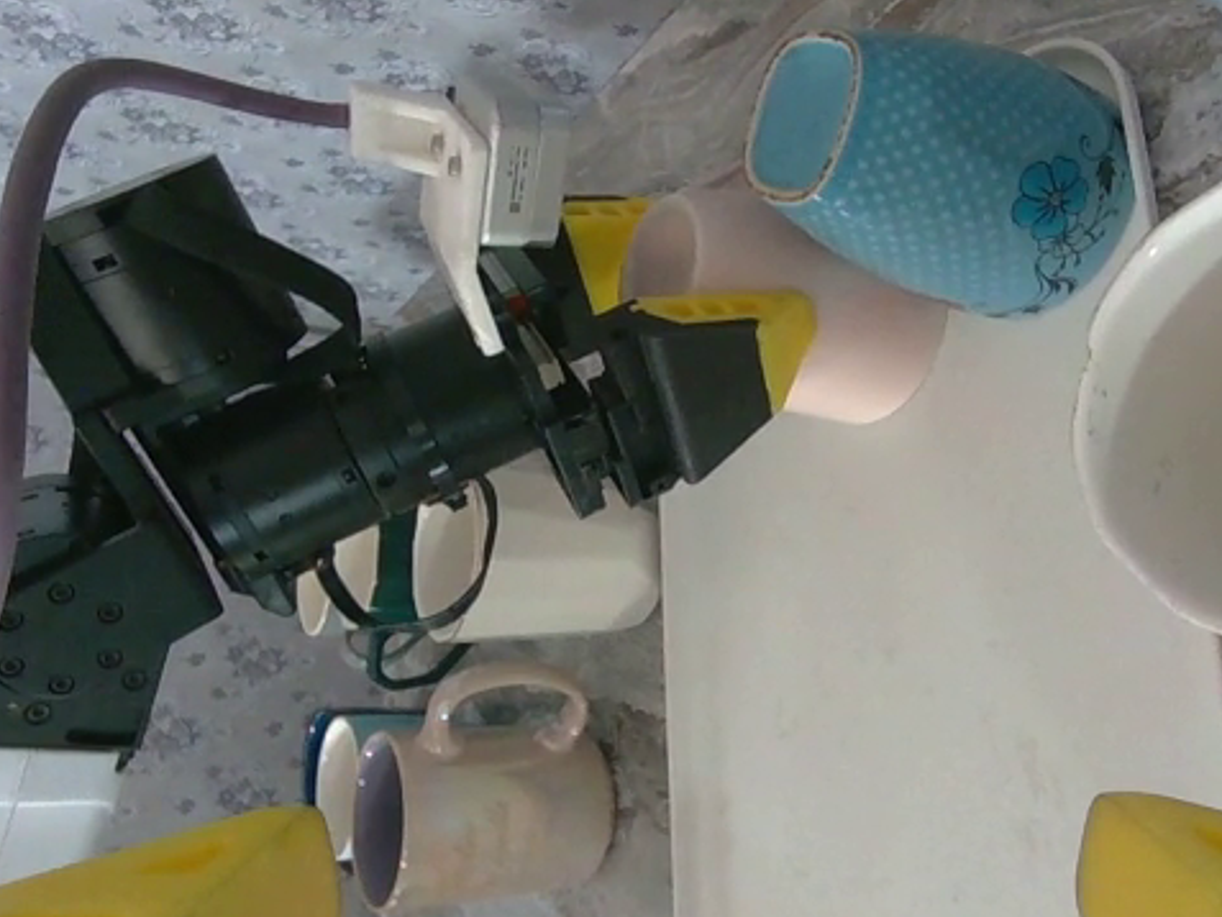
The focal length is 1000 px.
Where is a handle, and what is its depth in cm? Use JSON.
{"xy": [457, 687], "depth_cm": 49.0}
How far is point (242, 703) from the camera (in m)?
0.834
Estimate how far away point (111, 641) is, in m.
0.283
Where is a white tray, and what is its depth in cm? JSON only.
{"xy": [918, 662], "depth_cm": 36.8}
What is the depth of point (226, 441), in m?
0.292
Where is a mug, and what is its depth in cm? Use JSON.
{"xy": [946, 162], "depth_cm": 28.0}
